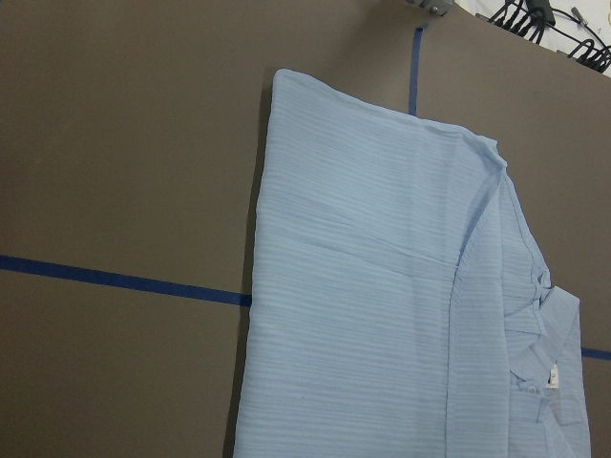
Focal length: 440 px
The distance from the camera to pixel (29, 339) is 12.3 inches.
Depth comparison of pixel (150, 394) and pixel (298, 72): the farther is pixel (298, 72).
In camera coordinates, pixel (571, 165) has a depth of 22.2 inches.
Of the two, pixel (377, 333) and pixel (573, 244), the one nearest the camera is pixel (377, 333).
